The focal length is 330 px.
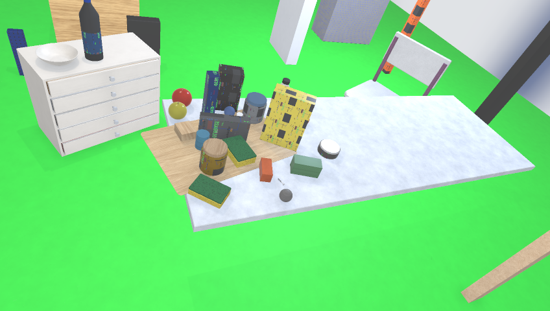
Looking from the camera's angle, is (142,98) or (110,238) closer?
(110,238)

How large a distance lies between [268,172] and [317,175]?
19.1 centimetres

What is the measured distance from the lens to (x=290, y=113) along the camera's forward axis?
1.16 meters

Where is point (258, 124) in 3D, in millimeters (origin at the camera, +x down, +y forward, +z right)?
(-125, 1323, -66)

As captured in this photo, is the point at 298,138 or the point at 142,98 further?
the point at 142,98

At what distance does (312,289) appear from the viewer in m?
1.70

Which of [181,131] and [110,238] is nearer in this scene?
[181,131]

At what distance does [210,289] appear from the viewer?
5.151 feet

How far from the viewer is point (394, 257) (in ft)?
6.49

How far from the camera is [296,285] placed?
1695 millimetres

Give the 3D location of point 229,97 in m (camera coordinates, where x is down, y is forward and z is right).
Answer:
(-0.224, 1.285, -0.177)

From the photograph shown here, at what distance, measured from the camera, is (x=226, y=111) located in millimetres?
1279

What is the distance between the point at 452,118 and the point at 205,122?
1.35 metres

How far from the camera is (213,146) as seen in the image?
1.03 metres

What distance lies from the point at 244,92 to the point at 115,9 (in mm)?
1140

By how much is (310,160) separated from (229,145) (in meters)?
0.29

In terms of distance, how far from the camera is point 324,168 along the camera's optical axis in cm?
123.5

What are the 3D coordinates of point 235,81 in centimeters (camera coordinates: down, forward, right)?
(-27.7, 123.8, -14.9)

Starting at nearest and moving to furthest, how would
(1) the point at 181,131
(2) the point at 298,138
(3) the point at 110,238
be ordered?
1. (1) the point at 181,131
2. (2) the point at 298,138
3. (3) the point at 110,238

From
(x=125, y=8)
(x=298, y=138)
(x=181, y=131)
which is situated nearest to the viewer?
(x=181, y=131)

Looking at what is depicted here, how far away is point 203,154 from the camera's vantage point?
1018 millimetres

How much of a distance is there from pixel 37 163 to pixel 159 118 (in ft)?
2.43

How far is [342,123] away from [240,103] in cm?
45.8
